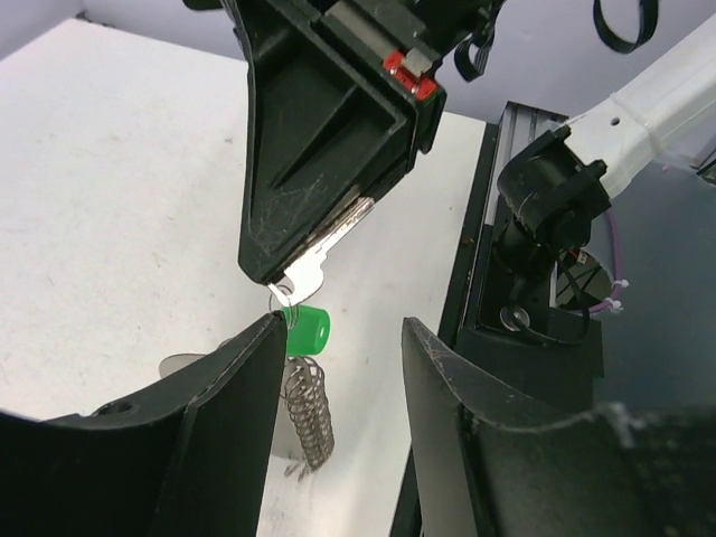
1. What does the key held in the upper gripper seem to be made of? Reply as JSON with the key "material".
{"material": "metal"}
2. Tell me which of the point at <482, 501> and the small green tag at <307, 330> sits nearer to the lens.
the point at <482, 501>
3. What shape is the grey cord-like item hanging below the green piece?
It is a coil, like a spring.
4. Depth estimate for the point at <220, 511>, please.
~8.5cm
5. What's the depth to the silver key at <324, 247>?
~17.3cm
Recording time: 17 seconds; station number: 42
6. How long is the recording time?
The recording time is 17 seconds.
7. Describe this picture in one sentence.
A black robot gripper holds a silvery key with a green tag and other items hanging from it above a white table, while a second gripper's dark fingers reach in from below.
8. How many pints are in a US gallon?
8 pints
